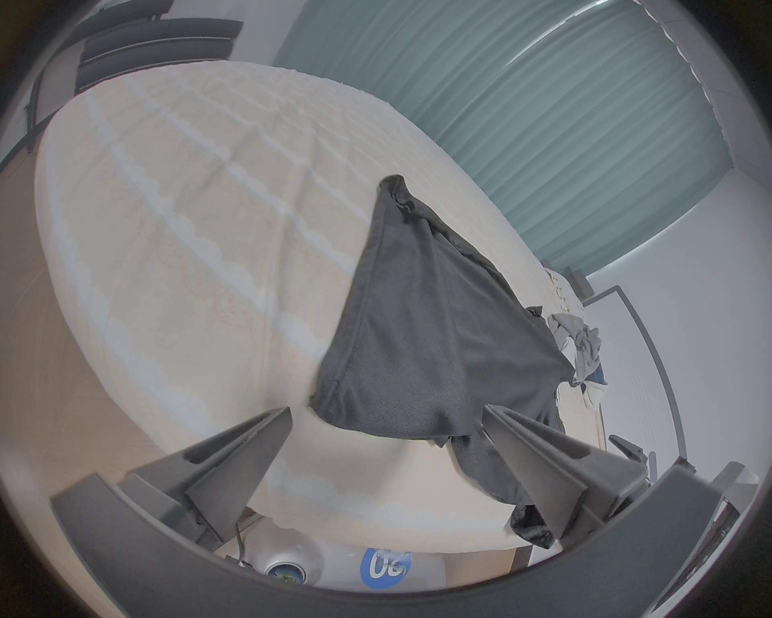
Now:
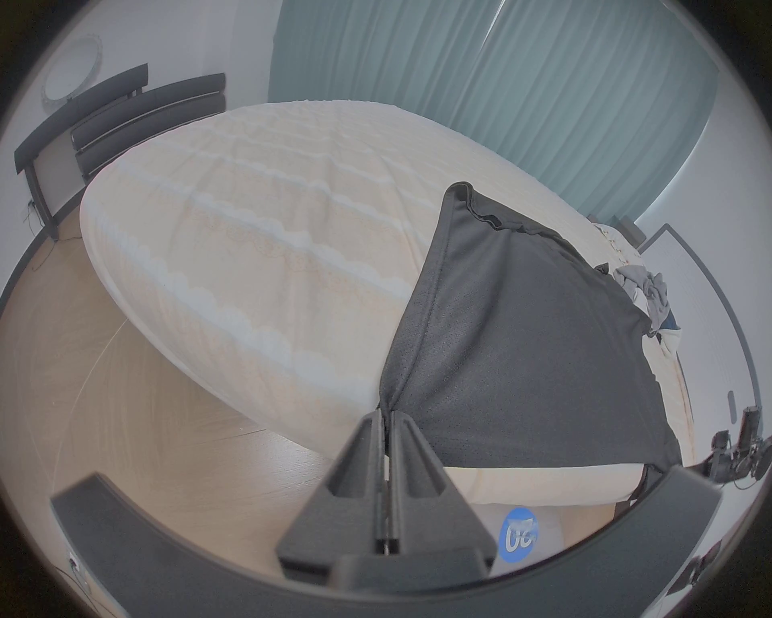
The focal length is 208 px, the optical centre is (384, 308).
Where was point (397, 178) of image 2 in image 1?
[321, 163]
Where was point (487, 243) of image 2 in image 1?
[387, 251]
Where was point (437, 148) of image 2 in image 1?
[400, 150]
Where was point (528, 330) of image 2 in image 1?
[390, 360]
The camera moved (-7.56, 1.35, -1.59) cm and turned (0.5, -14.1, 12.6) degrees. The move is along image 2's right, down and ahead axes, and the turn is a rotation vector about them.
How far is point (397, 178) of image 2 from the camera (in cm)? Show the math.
Same point in image 1: (321, 163)
Lens distortion: too large to triangulate
Estimated depth ≈ 24.9 cm
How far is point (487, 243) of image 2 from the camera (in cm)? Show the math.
Same point in image 1: (387, 251)
Lens distortion: too large to triangulate
Estimated depth ≈ 21.3 cm
